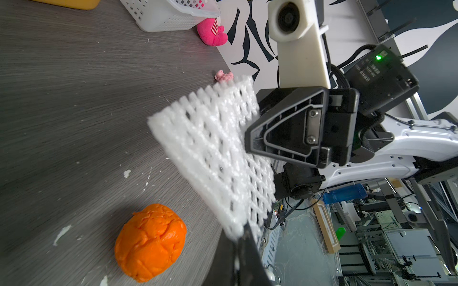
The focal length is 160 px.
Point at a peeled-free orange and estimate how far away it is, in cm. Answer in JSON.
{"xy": [151, 242], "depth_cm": 14.8}
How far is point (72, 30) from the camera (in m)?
0.228
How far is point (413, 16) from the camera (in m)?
0.436
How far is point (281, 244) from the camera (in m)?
0.419
